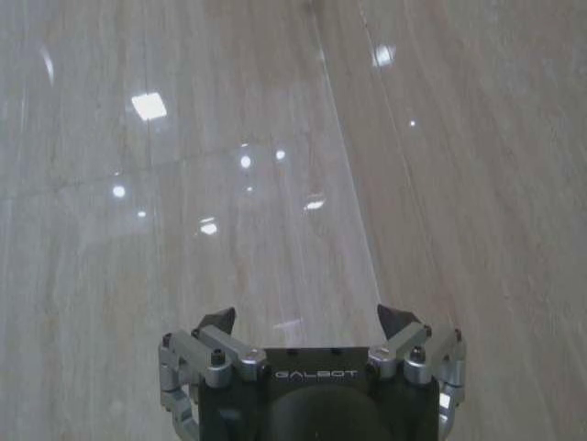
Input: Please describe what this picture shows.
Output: The picture shows a black and silver robotic gripper with its jaws open above a glossy, beige-grey tiled surface that reflects several bright lights.
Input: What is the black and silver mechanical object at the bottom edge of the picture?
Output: A robotic gripper
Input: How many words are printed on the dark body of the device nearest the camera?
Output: There is one word printed on it.
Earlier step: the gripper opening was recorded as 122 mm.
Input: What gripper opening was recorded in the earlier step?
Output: The recorded gripper opening was 122 mm.
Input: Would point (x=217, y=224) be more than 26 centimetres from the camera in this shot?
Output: Yes
